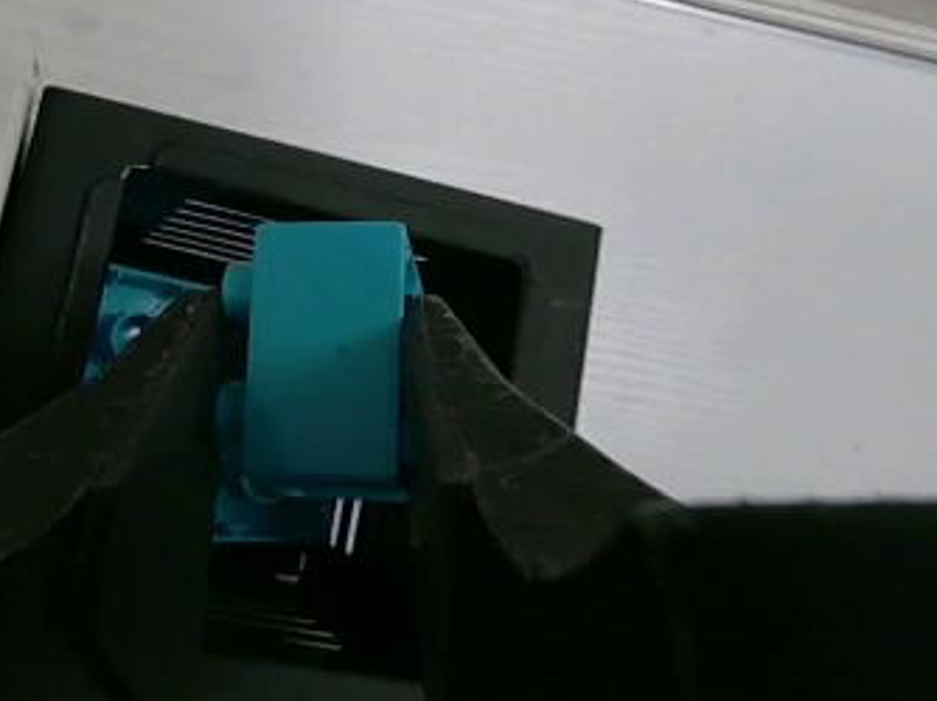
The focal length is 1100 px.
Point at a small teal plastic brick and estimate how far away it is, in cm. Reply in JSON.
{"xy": [321, 295], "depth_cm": 13.6}
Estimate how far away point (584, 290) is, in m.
0.208
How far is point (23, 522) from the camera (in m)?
0.075
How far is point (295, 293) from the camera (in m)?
0.136
